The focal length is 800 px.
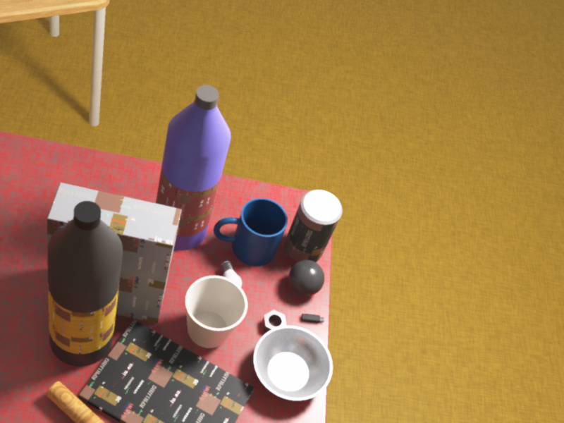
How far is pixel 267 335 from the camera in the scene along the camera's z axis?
1171mm

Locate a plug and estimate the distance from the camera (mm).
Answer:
(311, 318), 1235 mm

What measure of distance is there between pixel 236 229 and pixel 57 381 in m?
0.357

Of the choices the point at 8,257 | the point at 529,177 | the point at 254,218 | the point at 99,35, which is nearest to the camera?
the point at 8,257

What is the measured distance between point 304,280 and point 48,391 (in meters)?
0.404

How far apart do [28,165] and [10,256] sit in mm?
176

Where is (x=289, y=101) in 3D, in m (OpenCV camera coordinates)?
(0.023, -0.350, 2.531)

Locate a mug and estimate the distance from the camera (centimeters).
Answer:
(260, 222), 130.1 centimeters

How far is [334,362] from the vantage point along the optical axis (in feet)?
6.623

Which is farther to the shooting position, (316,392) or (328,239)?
(328,239)

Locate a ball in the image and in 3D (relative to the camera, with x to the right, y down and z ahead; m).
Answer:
(307,278), at (0.038, 0.102, 1.224)

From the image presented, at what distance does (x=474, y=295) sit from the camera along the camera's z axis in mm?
2242

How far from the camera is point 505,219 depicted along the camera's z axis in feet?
7.997

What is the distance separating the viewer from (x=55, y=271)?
939 millimetres

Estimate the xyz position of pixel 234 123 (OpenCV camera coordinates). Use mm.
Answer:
(-144, -266, 2423)

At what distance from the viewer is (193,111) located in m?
1.060

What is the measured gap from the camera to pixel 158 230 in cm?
102.5

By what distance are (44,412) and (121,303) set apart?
0.588ft

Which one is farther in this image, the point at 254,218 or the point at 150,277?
the point at 254,218

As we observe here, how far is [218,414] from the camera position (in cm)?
111.0

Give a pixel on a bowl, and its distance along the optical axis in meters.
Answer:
[292,363], 1.187 meters
